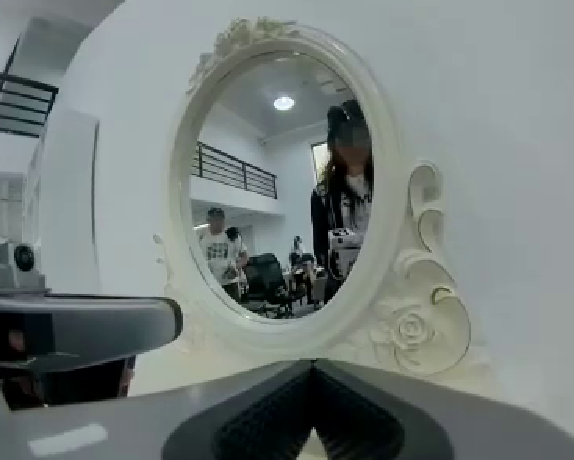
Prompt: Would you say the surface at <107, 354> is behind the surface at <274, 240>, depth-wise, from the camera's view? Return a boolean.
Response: False

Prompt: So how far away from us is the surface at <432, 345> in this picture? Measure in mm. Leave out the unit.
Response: 271

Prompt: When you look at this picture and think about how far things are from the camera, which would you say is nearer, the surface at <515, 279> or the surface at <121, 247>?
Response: surface at <515, 279>

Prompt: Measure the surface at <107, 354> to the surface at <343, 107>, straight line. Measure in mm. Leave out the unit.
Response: 427

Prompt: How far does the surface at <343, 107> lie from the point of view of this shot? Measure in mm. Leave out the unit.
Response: 371

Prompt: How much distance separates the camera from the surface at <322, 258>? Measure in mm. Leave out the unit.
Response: 392

